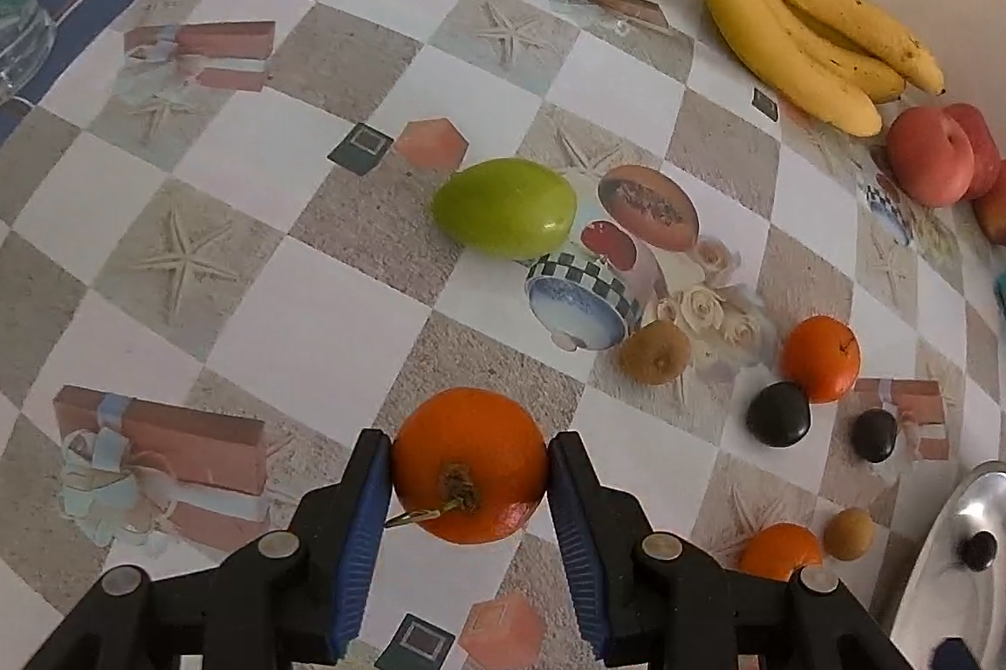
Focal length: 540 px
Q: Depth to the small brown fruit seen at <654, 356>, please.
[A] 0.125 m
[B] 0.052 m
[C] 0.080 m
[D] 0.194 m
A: D
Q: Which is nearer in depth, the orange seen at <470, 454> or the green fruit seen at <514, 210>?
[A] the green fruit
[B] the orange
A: B
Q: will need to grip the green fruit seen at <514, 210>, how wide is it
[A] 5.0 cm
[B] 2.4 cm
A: A
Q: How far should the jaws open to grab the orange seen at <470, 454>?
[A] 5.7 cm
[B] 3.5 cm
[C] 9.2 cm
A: B
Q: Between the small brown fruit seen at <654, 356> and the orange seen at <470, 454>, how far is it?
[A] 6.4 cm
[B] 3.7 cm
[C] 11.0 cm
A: C
